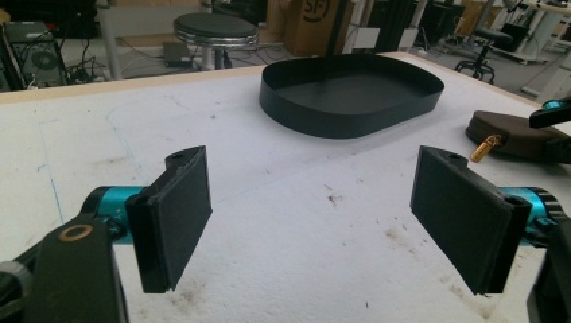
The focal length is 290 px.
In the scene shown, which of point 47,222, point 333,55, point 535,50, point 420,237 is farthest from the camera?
point 535,50

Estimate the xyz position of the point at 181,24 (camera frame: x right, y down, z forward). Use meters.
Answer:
(-0.366, -0.479, 1.018)

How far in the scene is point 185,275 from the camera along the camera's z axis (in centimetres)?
16.6

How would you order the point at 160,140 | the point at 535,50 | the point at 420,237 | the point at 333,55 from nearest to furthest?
the point at 420,237 < the point at 160,140 < the point at 333,55 < the point at 535,50

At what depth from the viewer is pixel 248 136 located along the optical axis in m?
0.289

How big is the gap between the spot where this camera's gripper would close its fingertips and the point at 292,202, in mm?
114

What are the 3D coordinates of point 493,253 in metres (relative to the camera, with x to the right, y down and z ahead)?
(0.050, 0.022, 0.070)

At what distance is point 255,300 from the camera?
6.30 inches

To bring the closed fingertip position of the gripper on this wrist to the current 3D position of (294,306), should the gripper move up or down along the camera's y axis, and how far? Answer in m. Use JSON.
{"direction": "down", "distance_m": 0.072}

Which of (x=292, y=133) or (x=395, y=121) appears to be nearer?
(x=292, y=133)

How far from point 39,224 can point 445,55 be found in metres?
3.954

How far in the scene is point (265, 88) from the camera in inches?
12.53

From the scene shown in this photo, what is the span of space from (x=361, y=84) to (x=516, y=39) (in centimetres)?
417.4

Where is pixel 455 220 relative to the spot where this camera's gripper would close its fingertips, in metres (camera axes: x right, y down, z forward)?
(0.039, 0.009, -0.030)

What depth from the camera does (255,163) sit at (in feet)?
0.843

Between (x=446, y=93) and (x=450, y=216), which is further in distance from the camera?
(x=446, y=93)

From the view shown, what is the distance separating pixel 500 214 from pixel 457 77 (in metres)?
0.606

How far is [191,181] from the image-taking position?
8.7 centimetres

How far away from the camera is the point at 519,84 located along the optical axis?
2.833 m

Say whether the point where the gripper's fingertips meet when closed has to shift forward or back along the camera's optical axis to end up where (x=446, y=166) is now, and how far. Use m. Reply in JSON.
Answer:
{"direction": "back", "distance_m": 0.025}

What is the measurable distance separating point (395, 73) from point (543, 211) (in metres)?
0.464

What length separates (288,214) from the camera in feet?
0.704

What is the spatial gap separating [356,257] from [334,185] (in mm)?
72

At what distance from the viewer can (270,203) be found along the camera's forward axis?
8.66 inches

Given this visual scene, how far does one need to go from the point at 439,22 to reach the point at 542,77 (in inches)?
48.29

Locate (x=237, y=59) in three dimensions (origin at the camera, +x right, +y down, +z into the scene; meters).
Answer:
(-0.376, -0.799, 2.288)

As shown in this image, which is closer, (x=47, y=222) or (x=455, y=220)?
(x=455, y=220)
